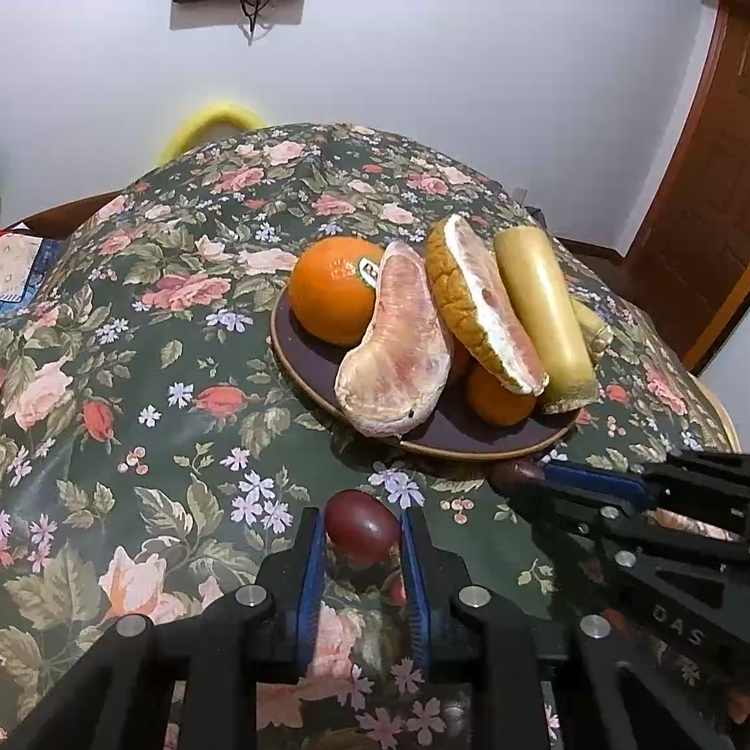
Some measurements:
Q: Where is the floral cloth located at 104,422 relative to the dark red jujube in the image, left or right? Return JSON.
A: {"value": "left"}
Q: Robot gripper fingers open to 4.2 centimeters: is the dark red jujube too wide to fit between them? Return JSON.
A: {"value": false}
